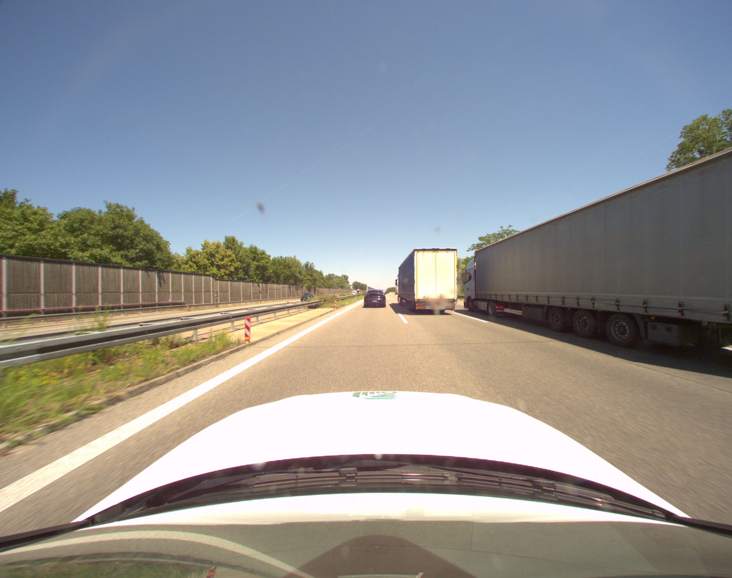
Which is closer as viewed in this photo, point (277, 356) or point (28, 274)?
point (277, 356)

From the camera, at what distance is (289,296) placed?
250 feet

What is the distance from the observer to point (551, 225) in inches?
394

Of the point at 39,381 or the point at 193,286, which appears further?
the point at 193,286

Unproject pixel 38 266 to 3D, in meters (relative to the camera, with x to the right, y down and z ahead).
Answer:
(-24.12, -1.49, 19.87)

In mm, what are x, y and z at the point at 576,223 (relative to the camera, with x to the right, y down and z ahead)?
(6525, -2003, 8699)

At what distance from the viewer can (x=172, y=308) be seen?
30.9m

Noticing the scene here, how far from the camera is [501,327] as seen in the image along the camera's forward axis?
10.6 meters

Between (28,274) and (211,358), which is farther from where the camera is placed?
(28,274)

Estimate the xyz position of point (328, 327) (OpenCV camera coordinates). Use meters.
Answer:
(-1.76, 1.63, 11.21)

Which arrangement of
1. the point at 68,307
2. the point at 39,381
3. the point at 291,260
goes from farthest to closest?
the point at 291,260 → the point at 68,307 → the point at 39,381

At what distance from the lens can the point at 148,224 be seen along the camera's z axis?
32.0 m

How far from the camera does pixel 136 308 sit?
27676 mm

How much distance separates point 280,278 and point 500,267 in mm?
63721

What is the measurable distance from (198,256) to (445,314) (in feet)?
153

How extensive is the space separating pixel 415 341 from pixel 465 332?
2.60 meters

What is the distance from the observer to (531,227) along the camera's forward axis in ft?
36.8

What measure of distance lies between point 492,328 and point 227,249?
2061 inches

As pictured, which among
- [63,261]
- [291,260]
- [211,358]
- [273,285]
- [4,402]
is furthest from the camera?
[291,260]

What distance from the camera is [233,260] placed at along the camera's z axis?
4907 centimetres

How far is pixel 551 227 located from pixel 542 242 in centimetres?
71

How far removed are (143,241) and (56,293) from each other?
33.6 feet

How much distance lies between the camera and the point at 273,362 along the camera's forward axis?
5776mm
